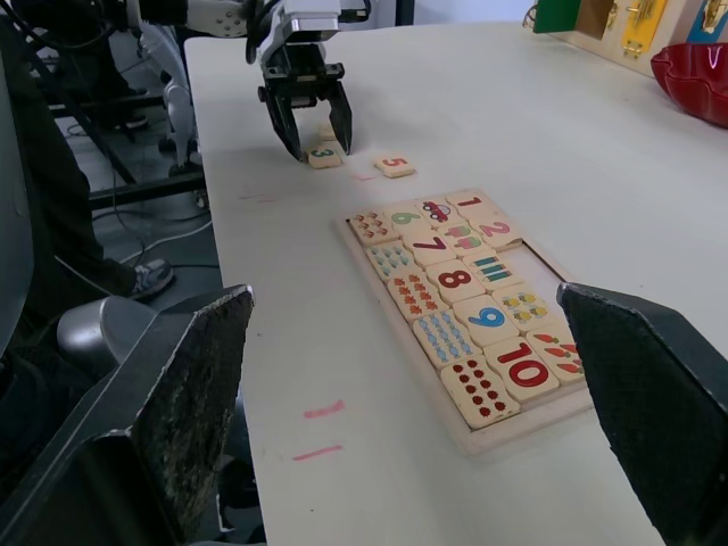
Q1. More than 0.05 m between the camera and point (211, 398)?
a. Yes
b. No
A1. a

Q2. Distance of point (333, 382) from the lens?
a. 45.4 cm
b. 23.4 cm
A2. b

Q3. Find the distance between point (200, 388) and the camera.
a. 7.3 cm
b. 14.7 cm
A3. a

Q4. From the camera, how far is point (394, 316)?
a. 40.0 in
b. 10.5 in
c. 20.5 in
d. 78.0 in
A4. b

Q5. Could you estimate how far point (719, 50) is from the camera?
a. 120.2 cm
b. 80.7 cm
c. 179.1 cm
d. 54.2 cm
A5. d

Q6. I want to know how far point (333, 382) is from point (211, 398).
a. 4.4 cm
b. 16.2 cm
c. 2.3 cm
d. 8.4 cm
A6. b

